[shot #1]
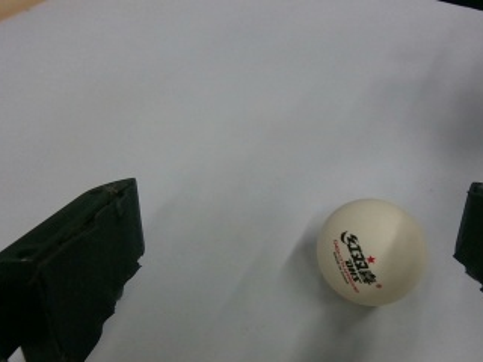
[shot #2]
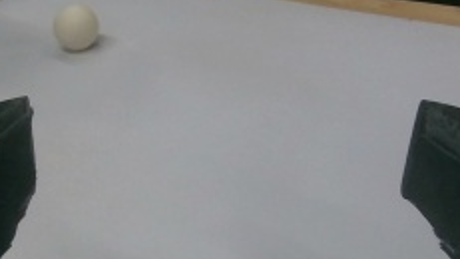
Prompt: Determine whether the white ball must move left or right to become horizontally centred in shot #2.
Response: Right.

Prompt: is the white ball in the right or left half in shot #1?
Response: Right.

